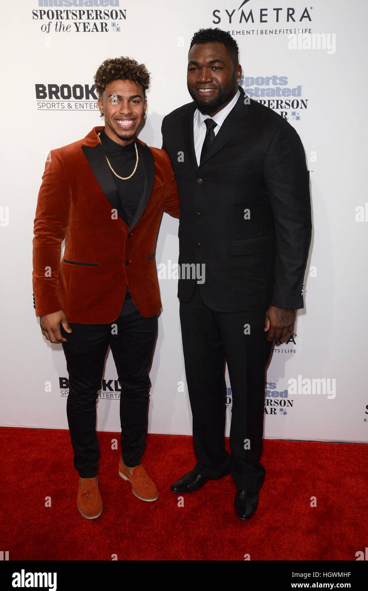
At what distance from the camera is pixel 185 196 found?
7.06ft

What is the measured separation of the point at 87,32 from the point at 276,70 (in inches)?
41.0

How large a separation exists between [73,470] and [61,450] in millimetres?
239

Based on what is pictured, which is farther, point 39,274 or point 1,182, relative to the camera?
point 1,182

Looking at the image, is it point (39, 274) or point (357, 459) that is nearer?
point (39, 274)

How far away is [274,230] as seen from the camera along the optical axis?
2145 millimetres

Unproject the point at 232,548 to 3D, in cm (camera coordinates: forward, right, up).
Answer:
(211, 23, -118)

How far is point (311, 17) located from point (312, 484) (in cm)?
251

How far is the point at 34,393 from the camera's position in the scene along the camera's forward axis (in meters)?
3.05

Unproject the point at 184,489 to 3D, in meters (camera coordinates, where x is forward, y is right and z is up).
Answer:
(2.45, 0.00, -1.05)

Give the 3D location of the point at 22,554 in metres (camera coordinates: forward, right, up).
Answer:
(2.06, -0.74, -1.18)

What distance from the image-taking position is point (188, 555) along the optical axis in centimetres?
207

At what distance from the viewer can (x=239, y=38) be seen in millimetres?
2376

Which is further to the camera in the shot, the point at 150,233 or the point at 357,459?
the point at 357,459

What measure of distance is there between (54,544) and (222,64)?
2.31 meters

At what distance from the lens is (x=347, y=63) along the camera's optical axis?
2367 millimetres

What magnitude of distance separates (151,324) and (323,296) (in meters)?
1.10

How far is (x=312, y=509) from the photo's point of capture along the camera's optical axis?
7.74ft

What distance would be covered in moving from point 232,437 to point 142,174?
142 cm

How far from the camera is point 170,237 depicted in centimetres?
270

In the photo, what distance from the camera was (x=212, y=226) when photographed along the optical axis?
81.7 inches
